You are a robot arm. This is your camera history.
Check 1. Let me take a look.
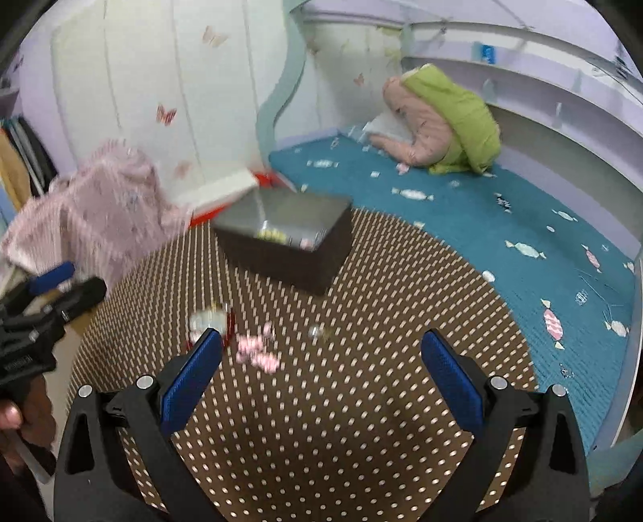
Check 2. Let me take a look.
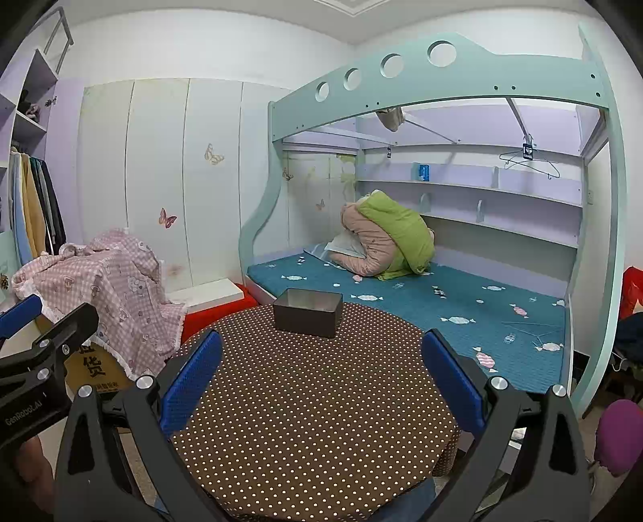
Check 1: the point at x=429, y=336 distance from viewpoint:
10.0 cm
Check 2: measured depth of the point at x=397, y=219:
156.0 cm
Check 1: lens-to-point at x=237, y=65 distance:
99.2 cm
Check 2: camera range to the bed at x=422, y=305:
121.2 cm
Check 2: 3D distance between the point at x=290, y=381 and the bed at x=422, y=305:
100.1 cm
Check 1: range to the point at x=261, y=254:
26.0 cm
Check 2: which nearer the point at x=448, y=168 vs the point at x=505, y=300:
the point at x=505, y=300
